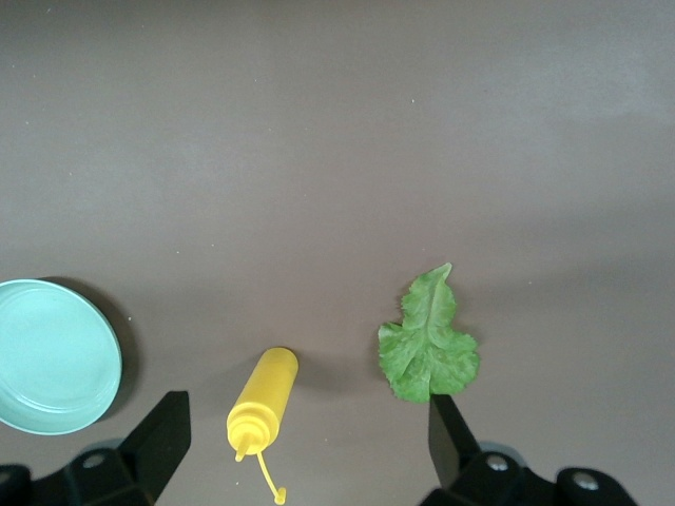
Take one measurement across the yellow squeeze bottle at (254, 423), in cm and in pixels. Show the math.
True size ≈ 4.7 cm
Edges: (227, 420), (279, 426)
Size in pixels = √((279 − 227)² + (426 − 420)²) = 52 px
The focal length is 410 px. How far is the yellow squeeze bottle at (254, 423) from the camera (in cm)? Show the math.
Depth = focal length × true size / size in pixels = 410 × 4.7 / 52 = 37.1 cm
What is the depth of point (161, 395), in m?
0.513
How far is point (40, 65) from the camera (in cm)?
44.6
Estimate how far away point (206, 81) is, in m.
0.442
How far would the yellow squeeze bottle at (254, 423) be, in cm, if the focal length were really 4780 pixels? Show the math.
Depth = focal length × true size / size in pixels = 4780 × 4.7 / 52 = 432.0 cm
